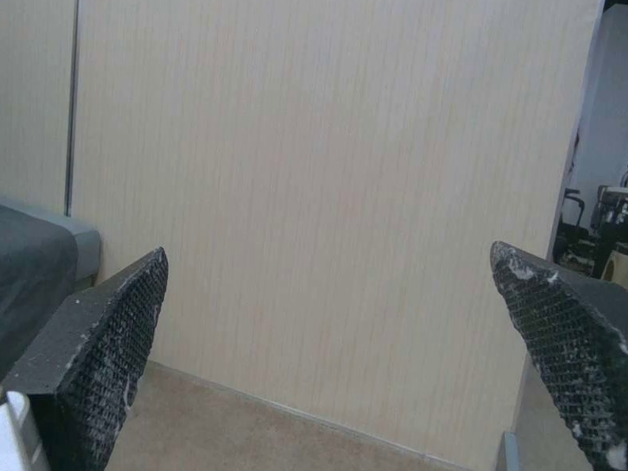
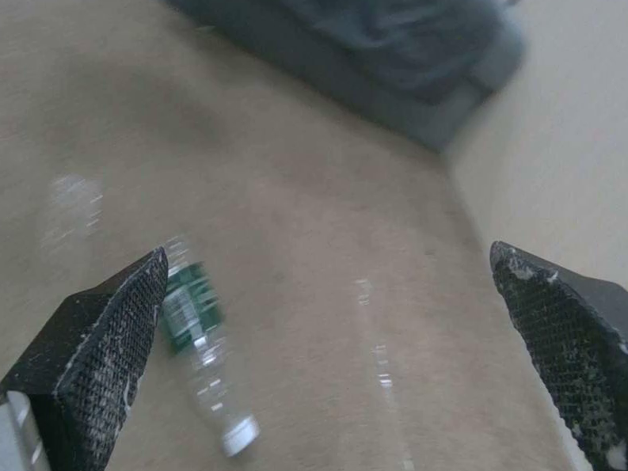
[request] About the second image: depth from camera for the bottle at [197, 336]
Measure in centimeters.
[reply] The camera is 38.2 cm from the bottle at [197, 336].
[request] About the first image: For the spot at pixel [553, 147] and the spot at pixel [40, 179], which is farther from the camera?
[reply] The spot at pixel [40, 179] is deeper.
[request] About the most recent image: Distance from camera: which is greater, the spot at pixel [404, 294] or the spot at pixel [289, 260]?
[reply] The spot at pixel [404, 294] is the more distant one.
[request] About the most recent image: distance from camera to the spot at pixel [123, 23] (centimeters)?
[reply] That's 61.1 cm.
